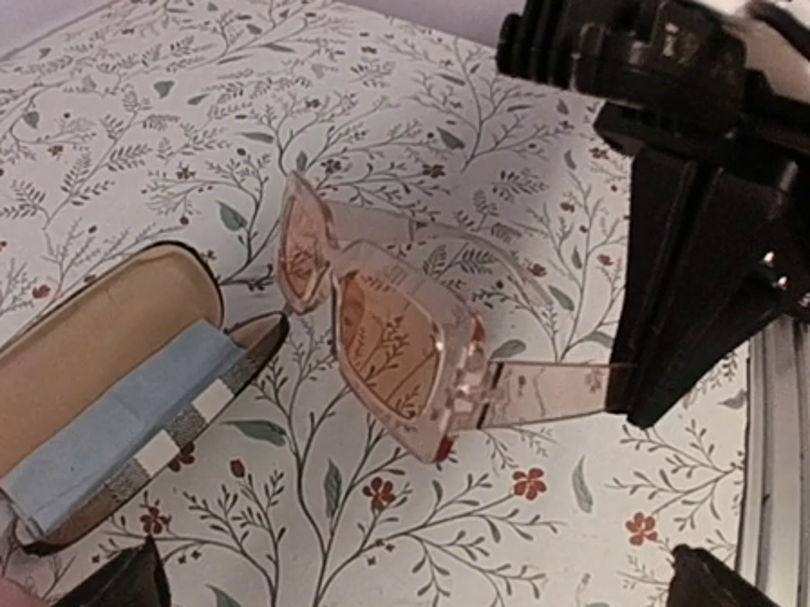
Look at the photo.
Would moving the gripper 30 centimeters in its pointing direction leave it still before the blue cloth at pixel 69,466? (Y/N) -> N
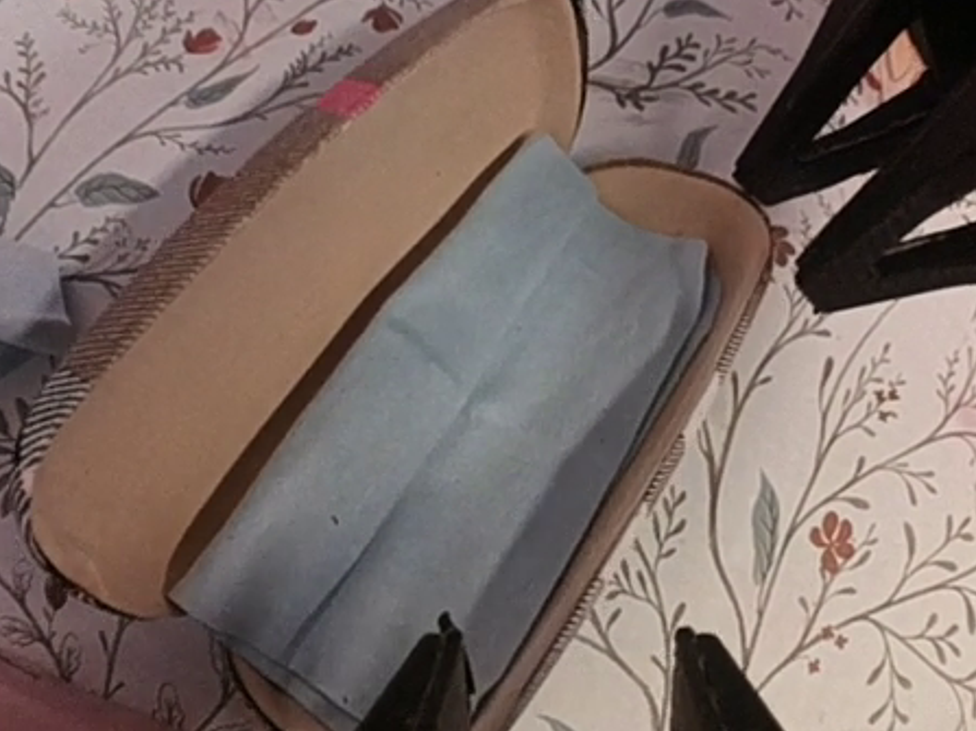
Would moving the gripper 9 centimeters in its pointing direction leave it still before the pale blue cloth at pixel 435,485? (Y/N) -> N
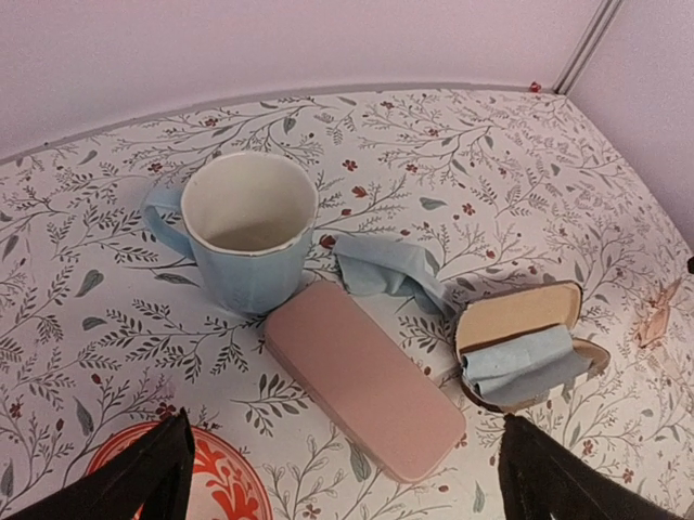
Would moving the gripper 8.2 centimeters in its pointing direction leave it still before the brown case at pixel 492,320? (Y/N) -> Y
